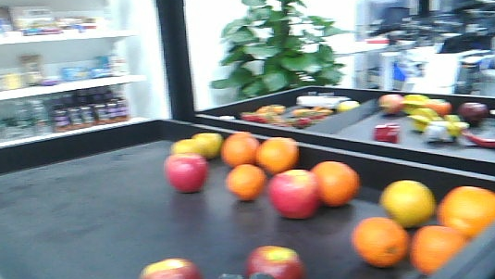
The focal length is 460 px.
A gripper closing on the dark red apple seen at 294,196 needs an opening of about 93 mm.
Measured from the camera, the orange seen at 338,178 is 887 mm away.
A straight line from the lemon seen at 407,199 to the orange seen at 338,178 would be 149 mm long.
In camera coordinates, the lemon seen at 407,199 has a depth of 779 mm.
